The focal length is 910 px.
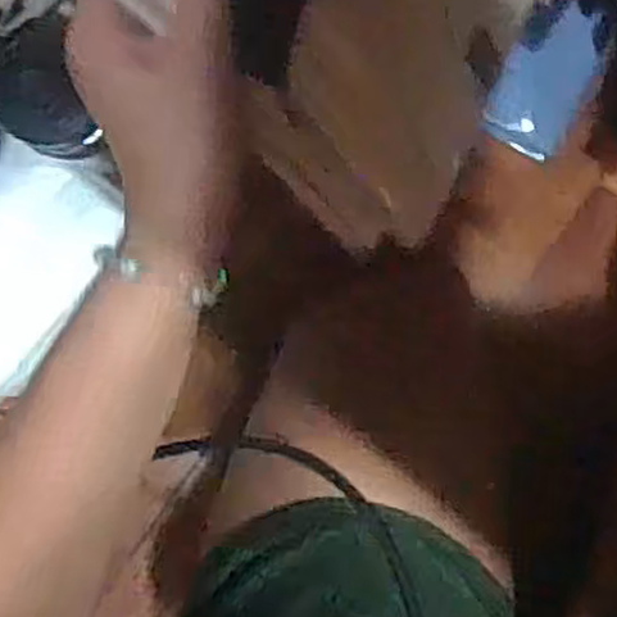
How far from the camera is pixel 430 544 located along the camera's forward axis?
511 mm

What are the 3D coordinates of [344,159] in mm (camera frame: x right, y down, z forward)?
(15, -63, 377)

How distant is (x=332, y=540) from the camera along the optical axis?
492 millimetres

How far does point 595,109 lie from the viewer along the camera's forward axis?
0.70m

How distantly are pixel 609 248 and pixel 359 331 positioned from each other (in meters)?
0.24

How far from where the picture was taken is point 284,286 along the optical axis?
61.9cm

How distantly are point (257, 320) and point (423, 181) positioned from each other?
0.23m

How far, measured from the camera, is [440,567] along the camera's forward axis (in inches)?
19.97

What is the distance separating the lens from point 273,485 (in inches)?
22.78

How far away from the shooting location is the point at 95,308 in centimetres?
34.0

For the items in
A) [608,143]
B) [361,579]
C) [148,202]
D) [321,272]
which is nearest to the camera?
[148,202]

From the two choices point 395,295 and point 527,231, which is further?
point 527,231

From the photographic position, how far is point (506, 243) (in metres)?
0.74

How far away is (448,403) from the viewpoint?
0.64 metres

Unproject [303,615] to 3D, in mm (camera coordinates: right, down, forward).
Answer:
(0, 148, 477)

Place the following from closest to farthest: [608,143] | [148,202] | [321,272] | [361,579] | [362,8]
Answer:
[148,202]
[362,8]
[361,579]
[321,272]
[608,143]

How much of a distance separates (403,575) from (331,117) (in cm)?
25.1

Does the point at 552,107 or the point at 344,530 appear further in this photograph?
the point at 552,107

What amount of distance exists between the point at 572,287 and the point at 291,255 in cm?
26.1

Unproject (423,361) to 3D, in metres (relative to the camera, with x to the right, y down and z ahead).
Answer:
(0.081, 0.035, 0.637)

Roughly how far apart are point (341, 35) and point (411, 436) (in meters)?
0.33

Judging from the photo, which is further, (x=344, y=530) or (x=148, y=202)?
(x=344, y=530)

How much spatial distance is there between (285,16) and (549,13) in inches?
14.24
